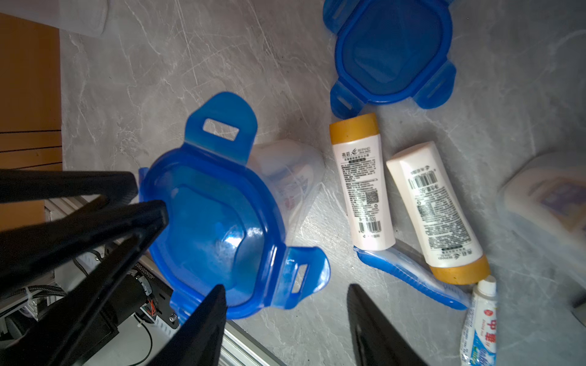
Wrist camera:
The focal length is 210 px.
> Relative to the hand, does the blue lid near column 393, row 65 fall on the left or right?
right
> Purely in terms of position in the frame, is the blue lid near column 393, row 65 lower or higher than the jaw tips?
higher
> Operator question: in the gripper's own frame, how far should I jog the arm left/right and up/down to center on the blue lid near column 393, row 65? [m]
0.09 to the right and 0.09 up
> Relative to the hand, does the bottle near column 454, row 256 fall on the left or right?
right
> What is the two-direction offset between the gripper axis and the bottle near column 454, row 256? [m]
0.14 to the right and 0.05 down
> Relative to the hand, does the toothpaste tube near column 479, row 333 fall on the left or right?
right
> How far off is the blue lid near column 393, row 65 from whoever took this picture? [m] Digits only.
0.17
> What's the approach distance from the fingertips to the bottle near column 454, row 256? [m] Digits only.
0.07
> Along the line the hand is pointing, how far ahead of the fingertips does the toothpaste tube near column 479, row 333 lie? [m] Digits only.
0.05
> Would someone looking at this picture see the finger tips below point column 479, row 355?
no
